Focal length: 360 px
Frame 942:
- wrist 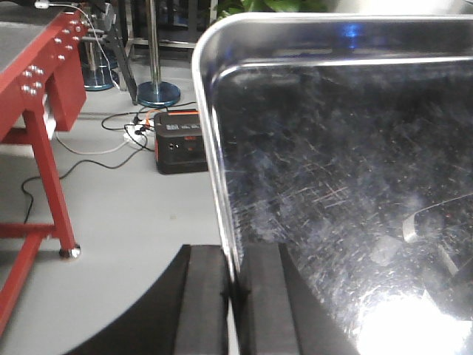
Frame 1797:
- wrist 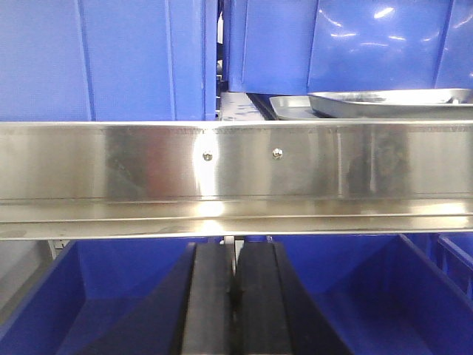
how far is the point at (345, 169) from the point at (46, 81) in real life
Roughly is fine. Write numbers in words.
two hundred sixty-two millimetres
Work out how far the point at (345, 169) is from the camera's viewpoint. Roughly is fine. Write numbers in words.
three hundred four millimetres
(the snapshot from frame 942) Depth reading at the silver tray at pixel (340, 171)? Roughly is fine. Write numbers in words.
one hundred fifty-five millimetres
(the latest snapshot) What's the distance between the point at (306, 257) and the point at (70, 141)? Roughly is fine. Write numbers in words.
seven hundred eight millimetres
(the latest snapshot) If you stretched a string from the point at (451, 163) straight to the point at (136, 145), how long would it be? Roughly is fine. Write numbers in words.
two hundred fifty-eight millimetres
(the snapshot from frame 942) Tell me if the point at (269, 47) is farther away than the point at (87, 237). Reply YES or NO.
NO
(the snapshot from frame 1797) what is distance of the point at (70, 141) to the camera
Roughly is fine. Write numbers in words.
two hundred ninety-one millimetres
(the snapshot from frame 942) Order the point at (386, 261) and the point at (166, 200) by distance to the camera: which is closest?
the point at (386, 261)
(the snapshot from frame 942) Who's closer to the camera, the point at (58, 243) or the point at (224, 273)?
the point at (224, 273)
